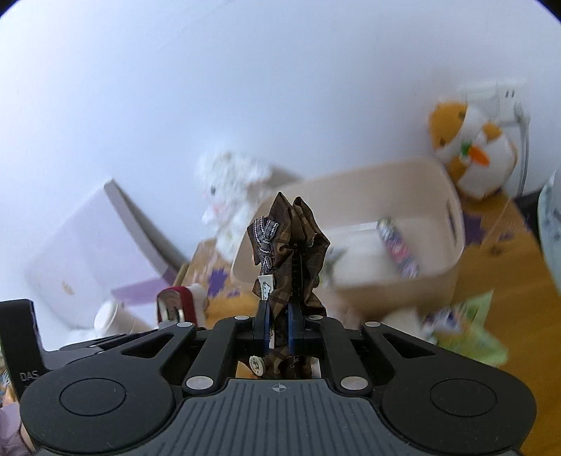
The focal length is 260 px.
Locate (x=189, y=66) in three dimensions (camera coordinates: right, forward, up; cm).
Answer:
(-15.3, 35.8, 31.2)

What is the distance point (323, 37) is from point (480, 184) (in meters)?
0.34

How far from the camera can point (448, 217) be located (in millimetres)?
300

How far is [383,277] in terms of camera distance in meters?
0.37

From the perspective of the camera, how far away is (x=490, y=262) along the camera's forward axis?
0.29 m

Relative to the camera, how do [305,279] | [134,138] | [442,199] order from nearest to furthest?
[305,279], [442,199], [134,138]

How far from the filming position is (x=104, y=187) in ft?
1.79

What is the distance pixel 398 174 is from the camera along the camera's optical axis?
349mm

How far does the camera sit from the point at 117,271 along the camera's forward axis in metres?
0.69

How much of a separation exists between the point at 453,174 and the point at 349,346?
41.7 cm

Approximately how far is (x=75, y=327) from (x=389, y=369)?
1663 mm

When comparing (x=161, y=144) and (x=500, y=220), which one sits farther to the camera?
(x=161, y=144)

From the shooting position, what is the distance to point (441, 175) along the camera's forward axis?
28.8 cm

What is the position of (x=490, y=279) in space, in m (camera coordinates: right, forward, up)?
(0.290, 0.273, -0.043)

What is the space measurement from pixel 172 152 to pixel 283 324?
0.50 meters

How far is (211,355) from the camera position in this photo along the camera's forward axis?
0.07 m

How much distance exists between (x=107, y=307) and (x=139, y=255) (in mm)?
309

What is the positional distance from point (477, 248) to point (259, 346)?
1.236ft

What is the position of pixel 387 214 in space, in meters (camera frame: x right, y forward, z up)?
(0.181, 0.411, 0.056)

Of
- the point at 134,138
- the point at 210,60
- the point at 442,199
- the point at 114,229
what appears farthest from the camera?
the point at 114,229

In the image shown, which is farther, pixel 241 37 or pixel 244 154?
pixel 244 154

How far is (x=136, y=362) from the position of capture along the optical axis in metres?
0.06

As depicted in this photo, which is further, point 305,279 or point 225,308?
point 225,308
